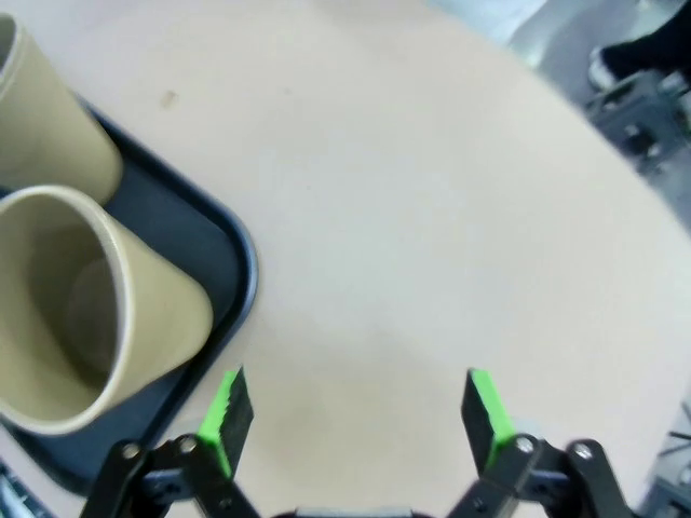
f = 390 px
Between pixel (591,87) and the tray at (221,231), the more distant from the lens is pixel (591,87).
The distance from the camera to pixel (661,288) comes out to 31.1 centimeters.
Pixel (166,27) has a depth from the camera of 28.1 centimeters.
